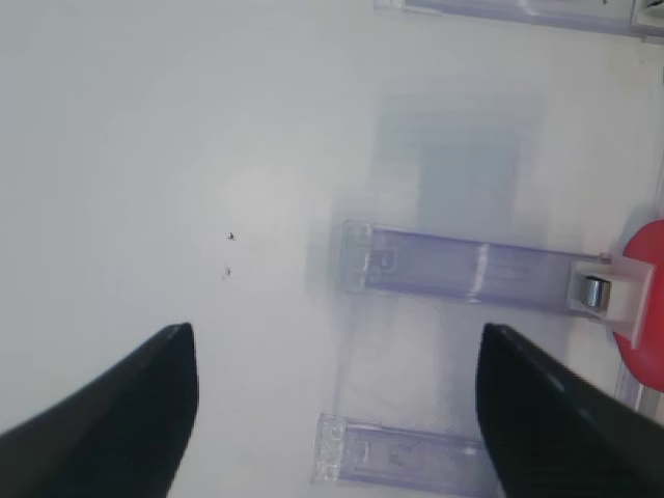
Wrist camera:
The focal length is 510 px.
Q: What's the distance from my viewpoint to point <445, 126>?
1) 276 mm 2) 179 mm
A: 1) 276 mm
Q: Can you estimate how far point <584, 128> is from point <242, 139>?
1) 184 mm 2) 398 mm
A: 1) 184 mm
Q: Find the depth of point <584, 128>.
1) 273 mm 2) 562 mm 3) 806 mm 4) 392 mm
A: 1) 273 mm
